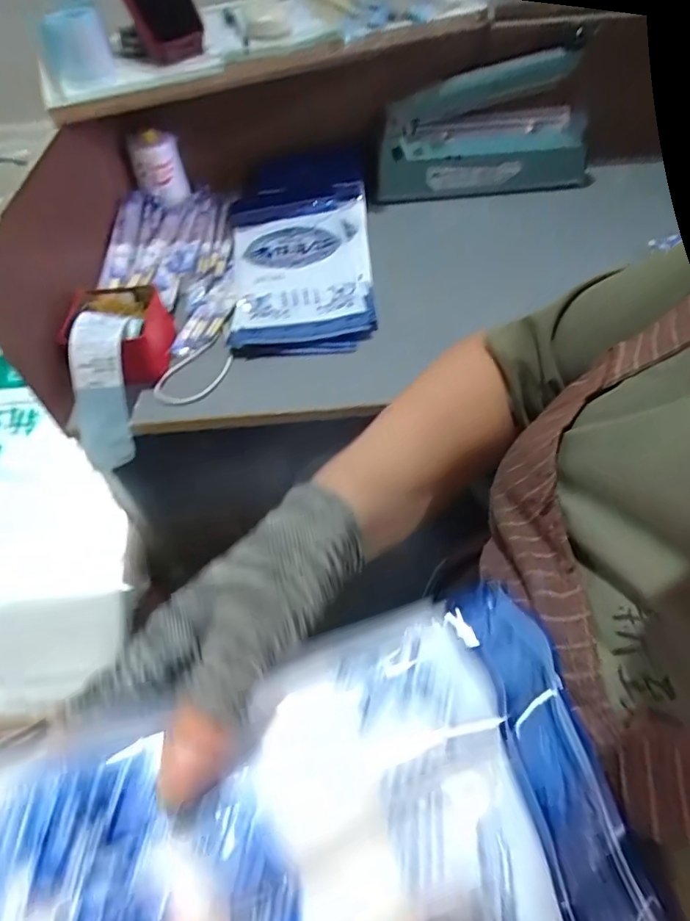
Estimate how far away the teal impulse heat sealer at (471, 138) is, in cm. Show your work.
Edges: (381, 141), (586, 122)
Physical span ≈ 30.2 cm
Span in pixels = √((586 − 381)² + (141 − 122)²) = 206 px
Focal length ≈ 540 px
Depth = focal length × physical span / span in pixels = 540 × 30.2 / 206 = 79.2 cm
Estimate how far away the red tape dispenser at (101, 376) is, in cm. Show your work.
Edges: (103, 289), (129, 462)
Physical span ≈ 19.2 cm
Span in pixels = √((129 − 103)² + (462 − 289)²) = 175 px
Depth = focal length × physical span / span in pixels = 540 × 19.2 / 175 = 59.2 cm
